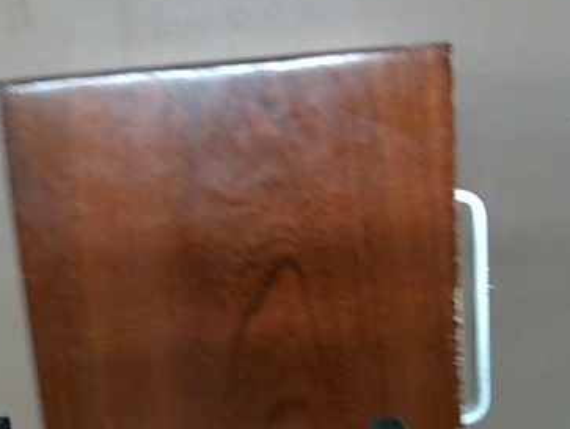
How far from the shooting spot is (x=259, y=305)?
357 mm

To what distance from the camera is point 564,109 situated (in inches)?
22.25

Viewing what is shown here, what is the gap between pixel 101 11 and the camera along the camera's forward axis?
52.4cm

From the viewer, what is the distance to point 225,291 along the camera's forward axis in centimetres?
35.4

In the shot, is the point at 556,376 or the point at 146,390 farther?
the point at 556,376

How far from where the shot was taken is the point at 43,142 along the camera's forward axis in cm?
33.5

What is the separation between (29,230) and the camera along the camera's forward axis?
34.2 centimetres

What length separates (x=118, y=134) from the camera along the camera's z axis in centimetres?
33.7

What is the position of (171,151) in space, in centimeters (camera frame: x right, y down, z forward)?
(-6.4, -3.6, 34.1)

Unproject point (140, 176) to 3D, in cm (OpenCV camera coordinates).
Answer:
(-8.3, -2.2, 34.1)

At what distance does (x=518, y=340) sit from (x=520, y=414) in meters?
0.075

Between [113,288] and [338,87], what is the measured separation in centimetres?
17.3

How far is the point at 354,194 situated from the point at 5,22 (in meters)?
0.369

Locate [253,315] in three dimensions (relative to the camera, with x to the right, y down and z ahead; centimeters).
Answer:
(-1.9, 5.9, 35.8)

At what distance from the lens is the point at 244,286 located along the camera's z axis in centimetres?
35.5

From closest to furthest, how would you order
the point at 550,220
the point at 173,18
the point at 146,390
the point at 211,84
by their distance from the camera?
the point at 211,84 → the point at 146,390 → the point at 173,18 → the point at 550,220

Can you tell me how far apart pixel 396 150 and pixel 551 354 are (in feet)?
1.175

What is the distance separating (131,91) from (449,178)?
0.186m

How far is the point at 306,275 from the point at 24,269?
6.52 inches

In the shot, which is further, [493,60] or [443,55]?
[493,60]

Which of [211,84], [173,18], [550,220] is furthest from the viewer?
[550,220]

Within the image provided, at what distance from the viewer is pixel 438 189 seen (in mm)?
354

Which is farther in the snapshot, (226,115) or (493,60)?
(493,60)
